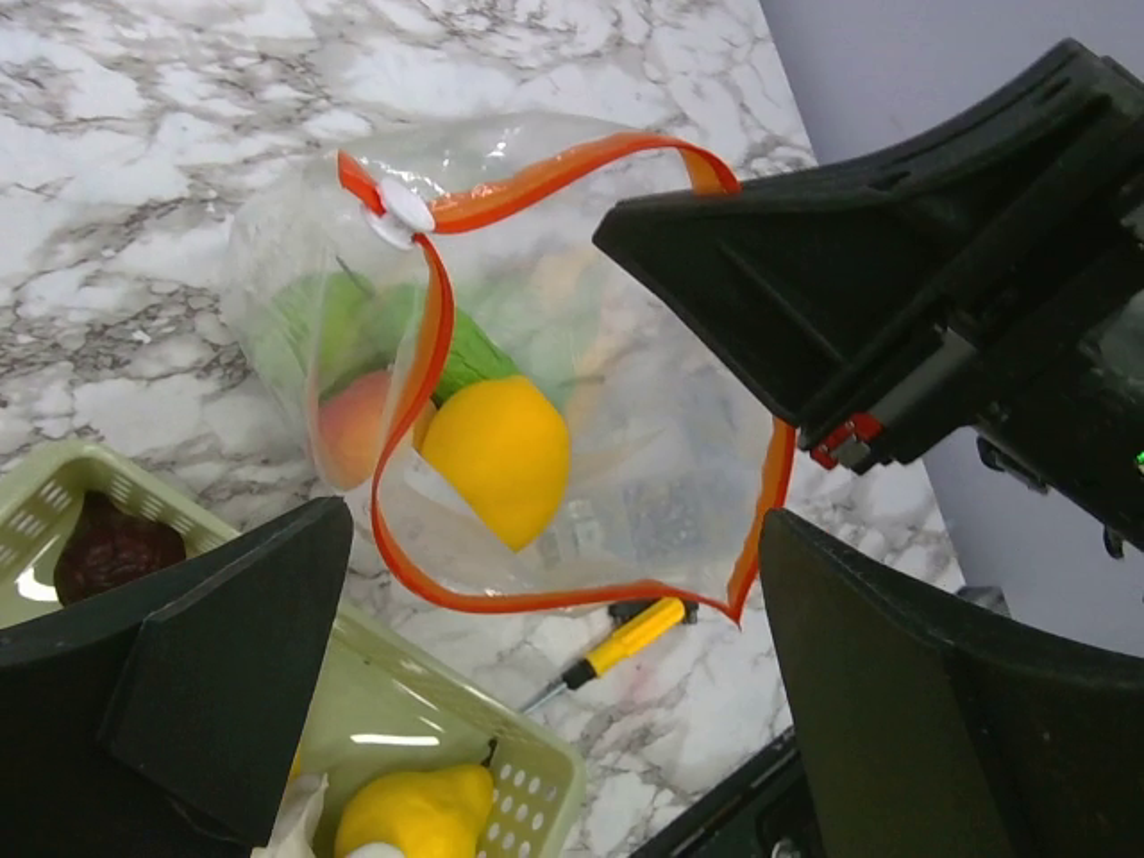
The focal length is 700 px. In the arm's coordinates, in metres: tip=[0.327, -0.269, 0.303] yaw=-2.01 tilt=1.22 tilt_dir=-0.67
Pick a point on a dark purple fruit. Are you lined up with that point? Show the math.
Dark purple fruit: pixel (113, 546)
Where the gripper would land, going straight down: (287, 590)
Gap right in the image ≈ -0.083 m
Gap up in the image ≈ 0.014 m
Image right, in the arm's axes = (cos(yaw), sin(yaw)) = (cos(-2.01), sin(-2.01)) = (-0.425, -0.905)
Image up, in the arm's axes = (-sin(yaw), cos(yaw)) = (0.905, -0.425)
Move = gap right × image right + gap up × image up = -0.083 × (-0.425, -0.905) + 0.014 × (0.905, -0.425) = (0.048, 0.069) m
Target = tip + move = (0.327, -0.269) + (0.048, 0.069) = (0.375, -0.200) m
Length of the move = √(0.048² + 0.069²) = 0.084 m
Lined up (within 0.02 m)? 0.084 ≥ 0.02, so no
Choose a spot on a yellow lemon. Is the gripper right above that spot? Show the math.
Yellow lemon: pixel (497, 442)
Where the gripper would land, going straight down: (287, 590)
Gap right in the image ≈ 0.050 m
Gap up in the image ≈ 0.056 m
Image right, in the arm's axes = (cos(yaw), sin(yaw)) = (cos(-2.01), sin(-2.01)) = (-0.425, -0.905)
Image up, in the arm's axes = (-sin(yaw), cos(yaw)) = (0.905, -0.425)
Move = gap right × image right + gap up × image up = 0.050 × (-0.425, -0.905) + 0.056 × (0.905, -0.425) = (0.029, -0.069) m
Target = tip + move = (0.327, -0.269) + (0.029, -0.069) = (0.356, -0.338) m
Length of the move = √(0.029² + (-0.069)²) = 0.075 m
Lined up (within 0.02 m)? 0.075 ≥ 0.02, so no
